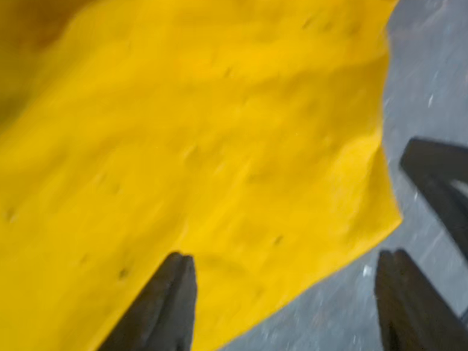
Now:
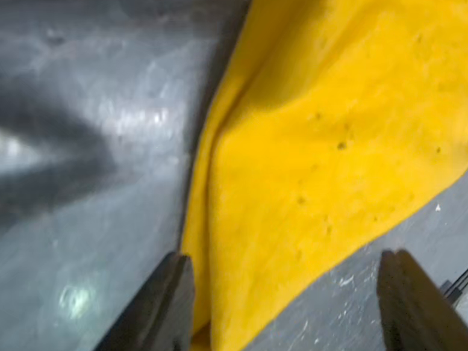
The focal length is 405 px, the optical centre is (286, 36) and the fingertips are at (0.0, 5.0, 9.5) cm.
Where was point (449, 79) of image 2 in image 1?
[260, 170]
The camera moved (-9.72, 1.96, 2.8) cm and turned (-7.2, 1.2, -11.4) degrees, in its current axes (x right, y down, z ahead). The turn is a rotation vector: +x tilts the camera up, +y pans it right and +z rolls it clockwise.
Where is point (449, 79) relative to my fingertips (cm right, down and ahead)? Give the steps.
Same point in image 1: (260, 170)
Lens distortion: small
With the camera's turn undone = (260, 170) rotated by (7.2, -1.2, 11.4) degrees = (232, 108)
Disparity in x = 232 − 449 = -217 px
Pixels from centre = 232 − 286 = -54 px
Depth = (focal length × move right − pixels from centre × move ahead) ÷ disparity = (405 × (-9.72) − (-54) × 2.8) ÷ (-217) = (-3936.6 − (-151.2)) ÷ (-217) = -3785.4 ÷ (-217) = 17.4 cm
Right of the camera ≈ 7.0 cm
Down from the camera ≈ 1.7 cm
From the fingertips = (right, down, depth) − fingertips = (7.0, 1.7, 17.4) − (0.0, 5.0, 9.5) = (7.0, -3.3, 7.9) cm
If I closed now, would that point be between the fingertips? no
